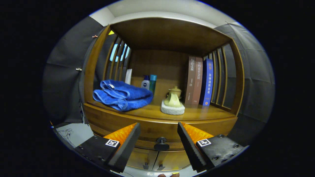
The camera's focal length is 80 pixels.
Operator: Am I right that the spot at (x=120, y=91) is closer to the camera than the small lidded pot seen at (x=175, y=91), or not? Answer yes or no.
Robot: Yes
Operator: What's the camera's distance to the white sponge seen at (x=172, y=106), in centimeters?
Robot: 21.5 centimeters
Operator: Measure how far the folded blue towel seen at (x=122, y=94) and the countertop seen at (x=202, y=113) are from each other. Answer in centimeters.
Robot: 25.6 centimeters
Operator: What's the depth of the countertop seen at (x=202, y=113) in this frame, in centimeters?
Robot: 22.8 centimeters
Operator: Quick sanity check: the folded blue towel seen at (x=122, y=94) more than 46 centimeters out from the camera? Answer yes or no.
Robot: No
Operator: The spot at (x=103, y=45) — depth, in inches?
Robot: 29.3 inches
